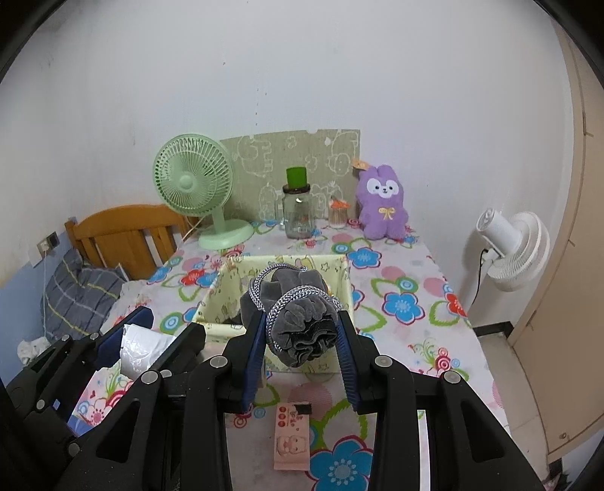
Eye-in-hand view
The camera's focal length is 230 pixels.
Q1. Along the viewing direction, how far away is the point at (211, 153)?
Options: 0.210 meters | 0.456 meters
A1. 0.456 meters

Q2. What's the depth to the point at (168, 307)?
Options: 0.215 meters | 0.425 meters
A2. 0.425 meters

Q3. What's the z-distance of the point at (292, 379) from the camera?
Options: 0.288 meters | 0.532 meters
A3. 0.288 meters

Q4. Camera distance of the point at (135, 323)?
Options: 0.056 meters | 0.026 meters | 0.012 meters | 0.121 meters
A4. 0.121 meters

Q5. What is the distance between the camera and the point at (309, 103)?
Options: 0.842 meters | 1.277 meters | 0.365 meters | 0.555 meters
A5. 0.555 meters

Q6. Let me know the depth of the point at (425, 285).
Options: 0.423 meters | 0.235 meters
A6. 0.423 meters

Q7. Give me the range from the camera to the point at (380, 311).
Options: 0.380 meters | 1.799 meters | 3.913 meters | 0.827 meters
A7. 0.380 meters

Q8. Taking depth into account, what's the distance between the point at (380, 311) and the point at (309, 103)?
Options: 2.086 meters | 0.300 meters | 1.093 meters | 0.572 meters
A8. 0.572 meters

